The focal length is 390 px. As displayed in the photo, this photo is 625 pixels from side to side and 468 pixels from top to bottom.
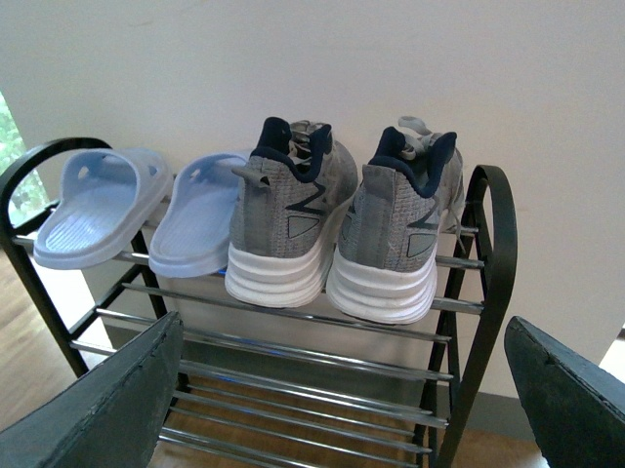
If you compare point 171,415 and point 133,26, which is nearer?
point 133,26

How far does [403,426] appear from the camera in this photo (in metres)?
0.738

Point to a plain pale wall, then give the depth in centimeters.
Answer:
(391, 58), 45.4 centimeters

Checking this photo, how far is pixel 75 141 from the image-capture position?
0.461 metres

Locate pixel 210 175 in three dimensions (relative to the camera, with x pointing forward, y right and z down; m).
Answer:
(0.459, -0.121, -0.074)

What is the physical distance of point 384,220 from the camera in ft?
0.878

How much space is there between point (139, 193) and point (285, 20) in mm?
262

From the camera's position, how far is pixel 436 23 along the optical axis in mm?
425

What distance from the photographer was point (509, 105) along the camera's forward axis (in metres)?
0.455

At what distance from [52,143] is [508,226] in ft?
1.543

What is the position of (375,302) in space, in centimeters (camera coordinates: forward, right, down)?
(29.0, 4.7, 4.8)

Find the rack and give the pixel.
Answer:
(294, 312)

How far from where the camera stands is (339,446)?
738mm

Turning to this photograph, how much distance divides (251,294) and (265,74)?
0.313 meters

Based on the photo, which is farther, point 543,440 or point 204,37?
point 204,37

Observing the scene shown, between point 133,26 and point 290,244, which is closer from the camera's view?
point 290,244

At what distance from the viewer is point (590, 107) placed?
43.9 centimetres

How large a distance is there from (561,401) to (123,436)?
0.286 feet

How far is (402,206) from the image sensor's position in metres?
0.260
